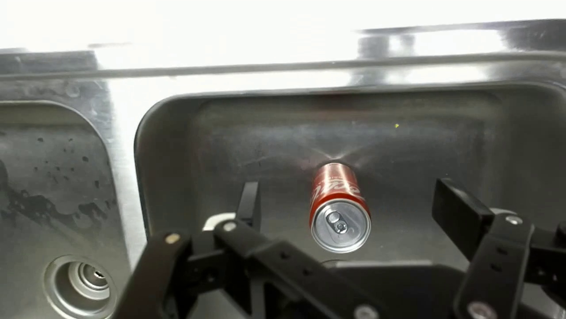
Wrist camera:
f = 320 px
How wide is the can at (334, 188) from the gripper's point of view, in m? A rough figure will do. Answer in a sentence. The breadth of the can at (334, 188) is about 0.05 m.
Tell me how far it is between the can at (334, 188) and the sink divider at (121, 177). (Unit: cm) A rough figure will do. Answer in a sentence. Measured in 3D, the distance from the can at (334, 188) to the sink divider at (121, 177) is 19 cm.
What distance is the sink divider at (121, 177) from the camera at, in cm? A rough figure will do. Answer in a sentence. In this image, the depth of the sink divider at (121, 177) is roughly 27 cm.
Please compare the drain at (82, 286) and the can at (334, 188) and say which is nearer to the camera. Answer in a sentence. In the depth comparison of the drain at (82, 286) and the can at (334, 188), the closer one is the can.
